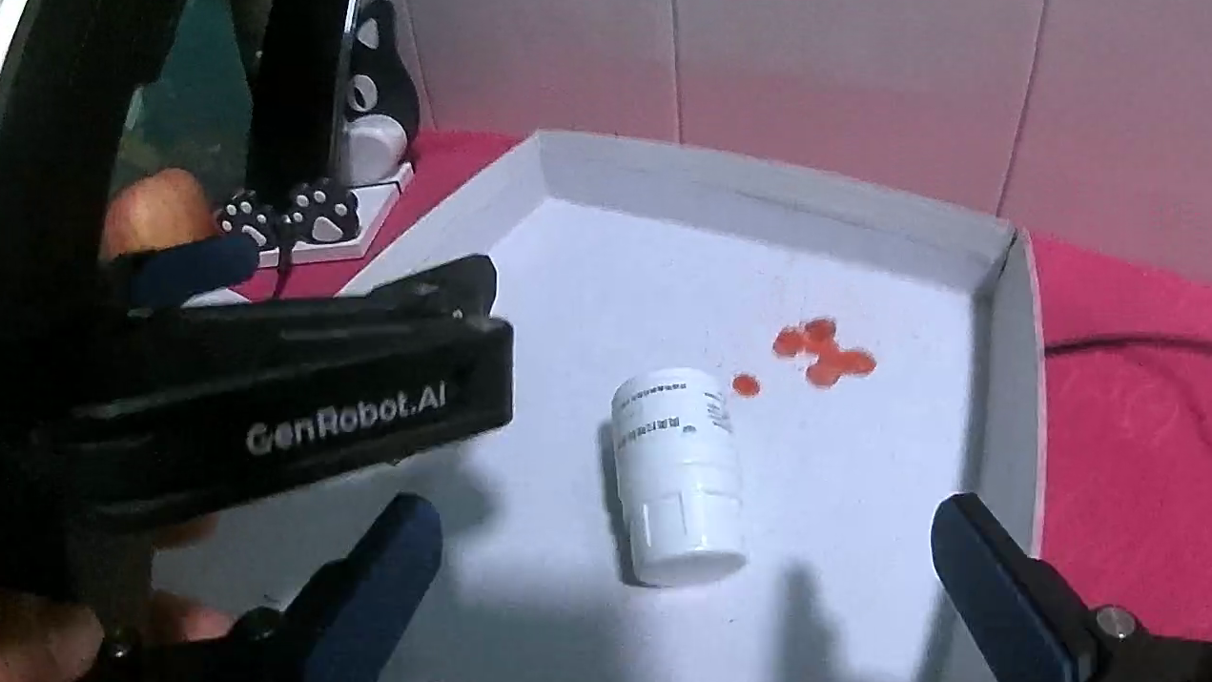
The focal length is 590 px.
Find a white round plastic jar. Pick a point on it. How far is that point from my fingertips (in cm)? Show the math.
Where the fingertips would meet: pixel (690, 487), depth ≈ 12.9 cm
White round plastic jar: pixel (672, 436), depth ≈ 16.1 cm
Forward = object depth - fingertip depth = 16.1 - 12.9 = 3.2 cm
Right of the fingertips ≈ -0.5 cm
Down from the fingertips ≈ -0.6 cm
Total distance = sqrt(forward^2 + right^2 + down^2) = sqrt(3.2^2 + (-0.5)^2 + (-0.6)^2) = 3.3 cm
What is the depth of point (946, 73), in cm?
26.2
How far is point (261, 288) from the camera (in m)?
0.277
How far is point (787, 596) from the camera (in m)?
0.161
